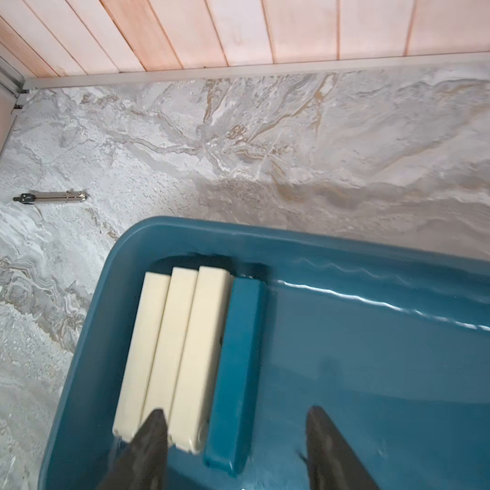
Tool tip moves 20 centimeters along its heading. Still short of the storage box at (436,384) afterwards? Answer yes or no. no
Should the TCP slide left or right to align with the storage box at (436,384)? right
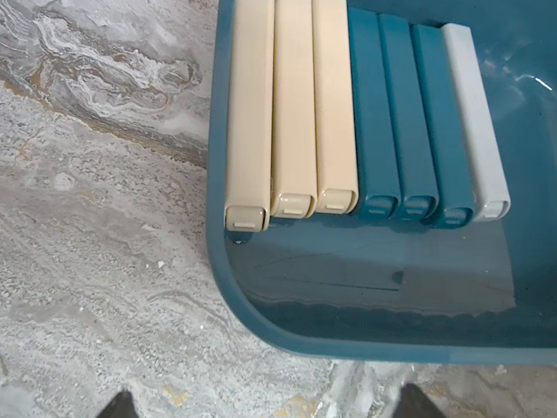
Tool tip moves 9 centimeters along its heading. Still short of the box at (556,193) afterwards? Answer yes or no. yes
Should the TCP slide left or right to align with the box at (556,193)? right
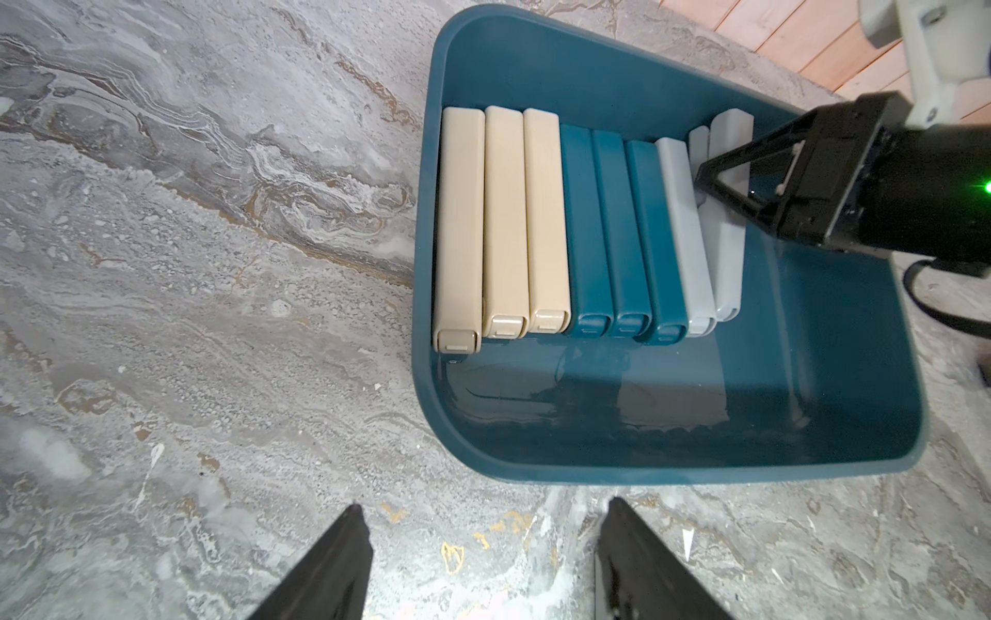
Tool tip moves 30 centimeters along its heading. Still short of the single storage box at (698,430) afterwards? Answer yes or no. no
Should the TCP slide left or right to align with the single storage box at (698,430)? right
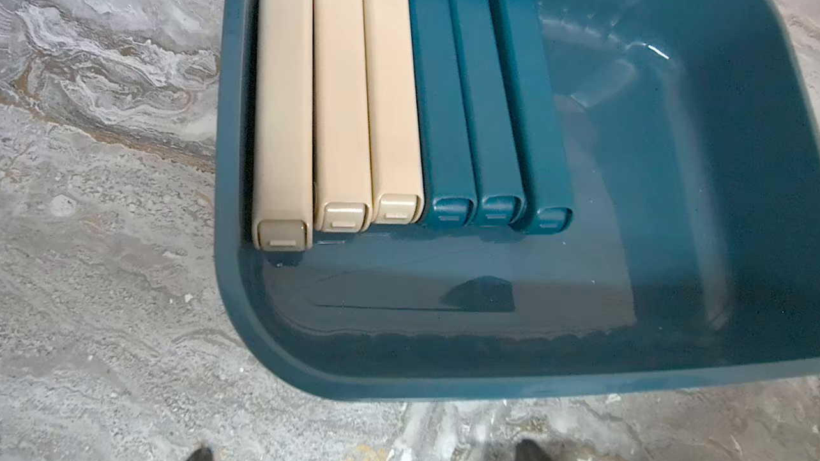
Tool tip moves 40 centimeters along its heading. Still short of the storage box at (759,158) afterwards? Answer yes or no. no
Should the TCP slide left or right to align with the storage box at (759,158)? right
